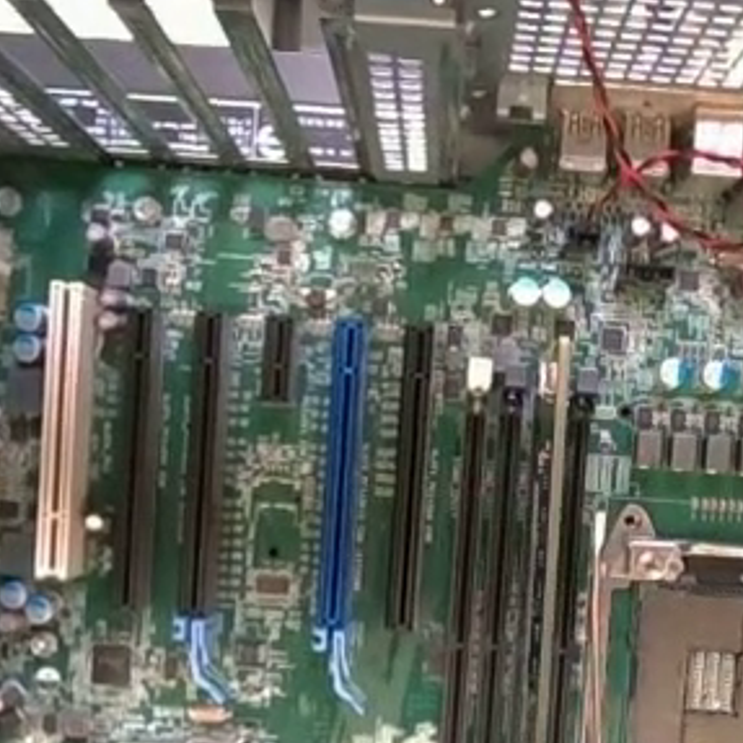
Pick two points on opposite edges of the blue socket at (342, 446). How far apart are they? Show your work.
True size ≈ 9.4 cm
Edges: (332, 641), (350, 317)
Apparent size = √((350 − 332)² + (641 − 317)²) = 324 px
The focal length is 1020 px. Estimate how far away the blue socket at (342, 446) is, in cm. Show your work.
Distance from the camera = focal length × true size / apparent size = 1020 × 9.4 / 324 = 29.6 cm
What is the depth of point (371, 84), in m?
0.226
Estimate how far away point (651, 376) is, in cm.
30.4
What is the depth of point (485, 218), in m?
0.301
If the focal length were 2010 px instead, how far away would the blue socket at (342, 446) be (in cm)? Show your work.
Distance from the camera = focal length × true size / apparent size = 2010 × 9.4 / 324 = 58.3 cm
